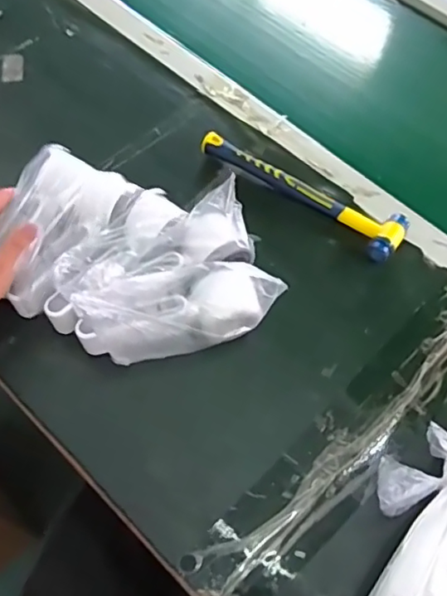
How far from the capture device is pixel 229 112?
27.91 inches

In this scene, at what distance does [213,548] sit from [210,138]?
437mm

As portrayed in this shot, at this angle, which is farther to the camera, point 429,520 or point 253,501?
point 253,501

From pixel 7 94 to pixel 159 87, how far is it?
18.8 centimetres

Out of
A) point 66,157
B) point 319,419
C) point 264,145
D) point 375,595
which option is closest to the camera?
point 375,595

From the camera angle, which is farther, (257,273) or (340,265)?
(340,265)

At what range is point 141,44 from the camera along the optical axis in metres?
0.773

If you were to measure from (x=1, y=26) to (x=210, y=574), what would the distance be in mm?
738

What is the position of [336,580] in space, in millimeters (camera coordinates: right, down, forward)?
(92, 230, 436)

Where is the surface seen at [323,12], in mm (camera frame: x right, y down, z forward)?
(308, -872, 1833)

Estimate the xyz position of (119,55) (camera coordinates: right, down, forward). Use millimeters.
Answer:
(-135, -310, 759)

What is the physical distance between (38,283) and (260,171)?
0.270 meters

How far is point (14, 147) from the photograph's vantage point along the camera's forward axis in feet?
2.253

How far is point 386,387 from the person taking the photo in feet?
1.727

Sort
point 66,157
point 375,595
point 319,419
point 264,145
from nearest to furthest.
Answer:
point 375,595 → point 319,419 → point 66,157 → point 264,145

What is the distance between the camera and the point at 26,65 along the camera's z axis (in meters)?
0.746

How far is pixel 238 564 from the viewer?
440 mm

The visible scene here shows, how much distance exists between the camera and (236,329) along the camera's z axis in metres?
0.526

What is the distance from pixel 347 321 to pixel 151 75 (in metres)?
0.413

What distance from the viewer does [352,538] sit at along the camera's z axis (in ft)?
1.480

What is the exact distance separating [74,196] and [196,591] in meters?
0.377

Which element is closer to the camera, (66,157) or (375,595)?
(375,595)

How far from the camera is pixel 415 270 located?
593 millimetres
